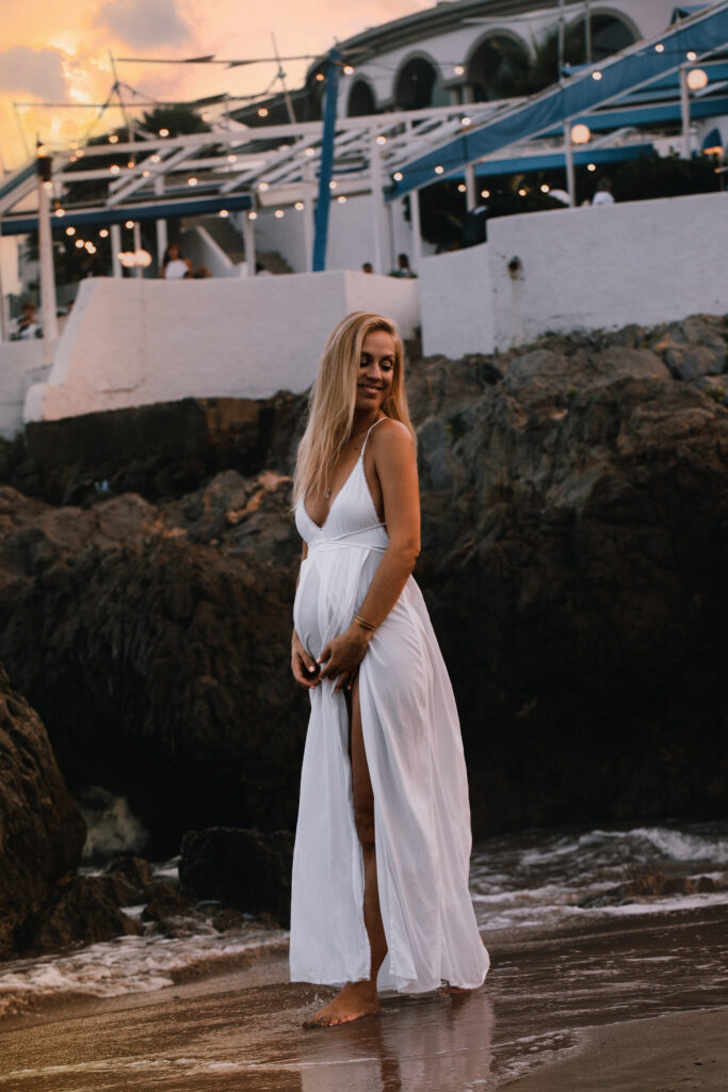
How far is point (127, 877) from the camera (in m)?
8.367
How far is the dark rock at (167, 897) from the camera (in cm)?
766.2
